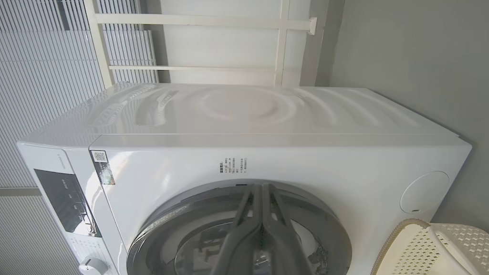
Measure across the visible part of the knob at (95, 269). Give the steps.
Physical size ~ 5.3 cm
Edges: (82, 261), (103, 274)
Apparent size = sqrt((103 - 82)**2 + (274 - 261)**2) = 25 px
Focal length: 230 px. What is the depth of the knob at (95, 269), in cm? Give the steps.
Depth = focal length * physical size / apparent size = 230 * 5.3 / 25 = 48.8 cm
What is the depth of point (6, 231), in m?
1.749
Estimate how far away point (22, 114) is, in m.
1.355
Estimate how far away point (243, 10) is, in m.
1.059
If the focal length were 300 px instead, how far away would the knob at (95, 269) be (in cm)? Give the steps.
Depth = focal length * physical size / apparent size = 300 * 5.3 / 25 = 63.6 cm
